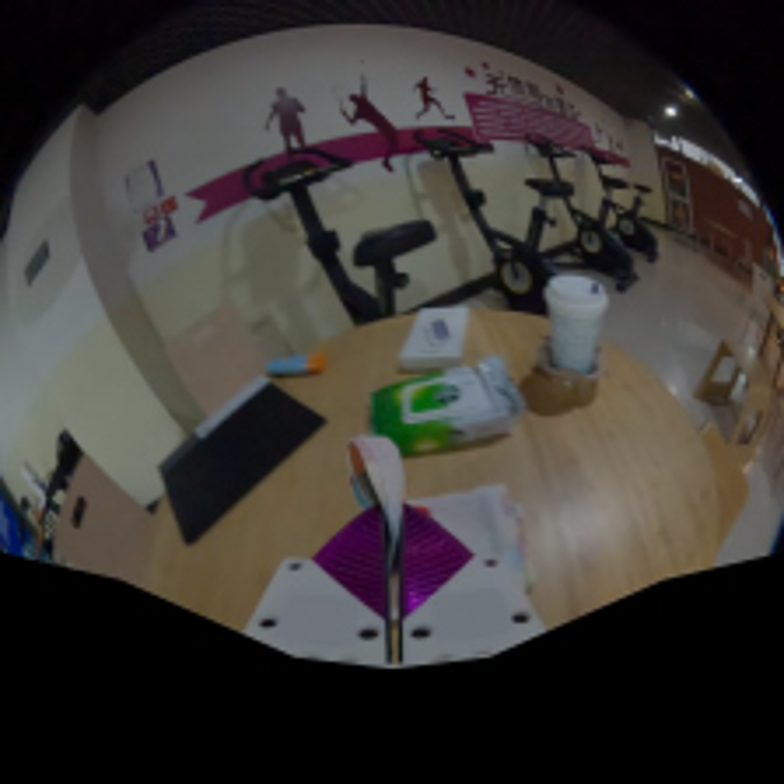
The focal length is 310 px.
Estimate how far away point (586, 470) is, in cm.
31.4
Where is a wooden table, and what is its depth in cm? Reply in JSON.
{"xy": [596, 491], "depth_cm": 28.7}
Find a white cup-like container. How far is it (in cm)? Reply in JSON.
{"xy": [575, 323], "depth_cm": 34.6}
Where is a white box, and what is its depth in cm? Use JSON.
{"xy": [439, 337], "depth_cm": 57.0}
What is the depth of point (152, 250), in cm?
123.0
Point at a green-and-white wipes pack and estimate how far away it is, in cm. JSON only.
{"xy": [428, 411], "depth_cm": 41.1}
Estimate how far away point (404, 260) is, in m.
2.147
